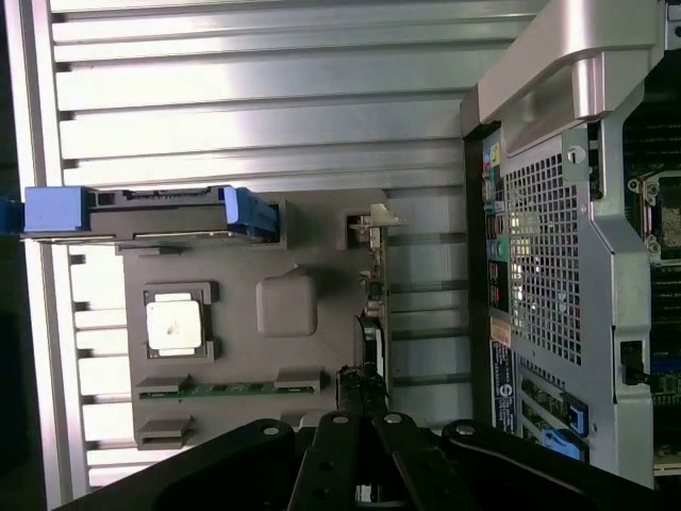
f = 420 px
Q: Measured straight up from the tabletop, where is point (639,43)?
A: 6.6 inches.
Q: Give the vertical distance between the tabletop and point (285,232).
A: 1.8 inches.
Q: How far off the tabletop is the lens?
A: 13.8 inches.
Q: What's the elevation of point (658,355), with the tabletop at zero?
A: 0.6 inches.
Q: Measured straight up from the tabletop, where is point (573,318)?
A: 5.3 inches.
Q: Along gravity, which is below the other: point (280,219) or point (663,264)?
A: Point (663,264).
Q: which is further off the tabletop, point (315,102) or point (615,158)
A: Point (615,158).
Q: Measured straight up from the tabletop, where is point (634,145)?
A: 0.7 inches.
